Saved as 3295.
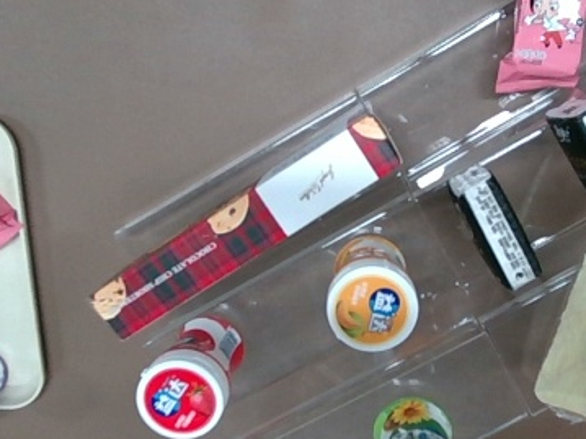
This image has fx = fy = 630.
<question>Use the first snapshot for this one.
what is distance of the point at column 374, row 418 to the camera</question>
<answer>~40.8 centimetres</answer>
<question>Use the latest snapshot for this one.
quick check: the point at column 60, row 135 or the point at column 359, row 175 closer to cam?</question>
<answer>The point at column 359, row 175</answer>
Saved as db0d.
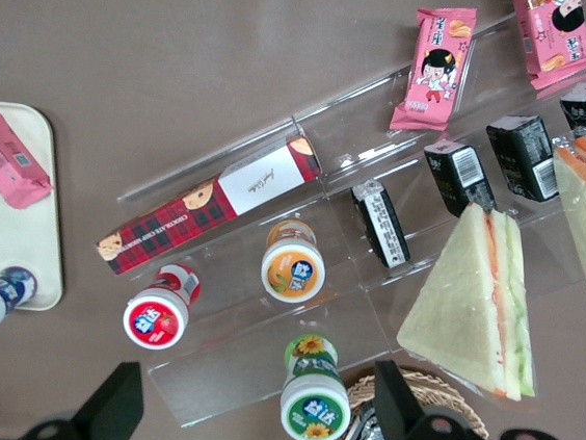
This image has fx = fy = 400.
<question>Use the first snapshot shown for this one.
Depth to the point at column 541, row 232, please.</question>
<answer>~51.4 centimetres</answer>
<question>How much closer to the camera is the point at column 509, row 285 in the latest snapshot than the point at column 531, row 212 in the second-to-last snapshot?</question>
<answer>19.8 centimetres</answer>
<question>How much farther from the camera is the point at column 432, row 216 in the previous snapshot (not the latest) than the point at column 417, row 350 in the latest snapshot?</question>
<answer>16.6 centimetres</answer>
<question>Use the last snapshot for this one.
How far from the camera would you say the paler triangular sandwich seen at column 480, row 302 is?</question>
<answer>~29.7 centimetres</answer>
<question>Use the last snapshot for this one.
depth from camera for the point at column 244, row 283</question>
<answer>~51.0 centimetres</answer>
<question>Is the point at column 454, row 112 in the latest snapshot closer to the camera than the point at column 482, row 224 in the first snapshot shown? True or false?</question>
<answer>False</answer>
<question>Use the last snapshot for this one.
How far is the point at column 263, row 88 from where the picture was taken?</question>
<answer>~46.9 centimetres</answer>
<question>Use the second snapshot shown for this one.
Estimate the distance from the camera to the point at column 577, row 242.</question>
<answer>~34.6 centimetres</answer>
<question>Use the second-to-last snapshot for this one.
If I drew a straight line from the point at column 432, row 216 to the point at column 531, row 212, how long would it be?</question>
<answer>~8.7 centimetres</answer>
